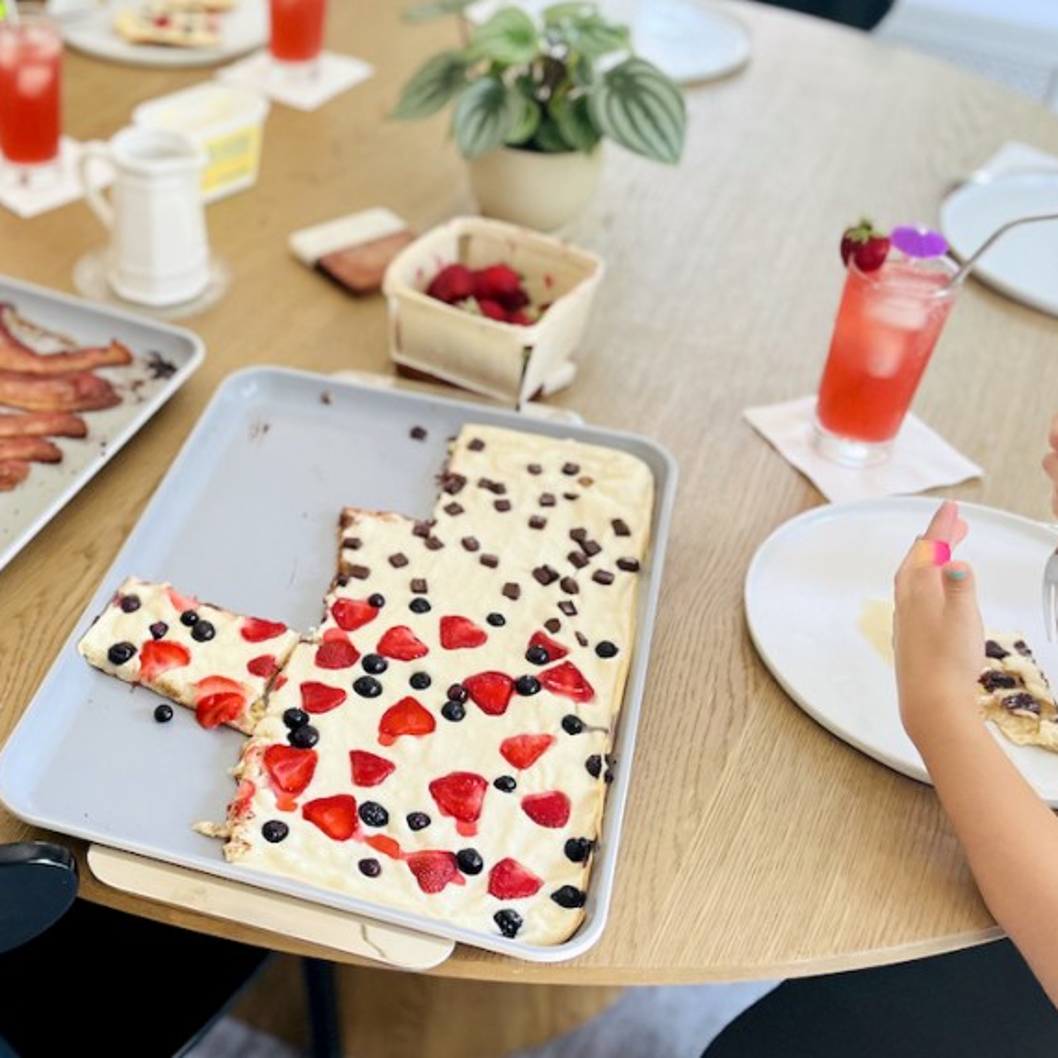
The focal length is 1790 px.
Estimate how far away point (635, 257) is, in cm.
127.2
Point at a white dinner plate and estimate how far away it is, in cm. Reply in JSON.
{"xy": [1008, 555], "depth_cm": 98.9}
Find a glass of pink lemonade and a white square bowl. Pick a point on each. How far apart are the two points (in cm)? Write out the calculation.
Glass of pink lemonade: pixel (880, 338), depth ≈ 104.4 cm
White square bowl: pixel (483, 336), depth ≈ 107.9 cm
Offset in the image plane ≈ 22.9 cm
Depth offset = 107.9 - 104.4 = 3.5 cm
Distance = sqrt(offset in the image plane^2 + depth offset^2) = sqrt(22.9^2 + 3.5^2) = 23.2 cm
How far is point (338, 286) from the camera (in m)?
1.23
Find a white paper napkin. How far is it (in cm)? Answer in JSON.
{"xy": [862, 483], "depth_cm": 105.2}
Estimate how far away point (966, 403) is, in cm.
111.8
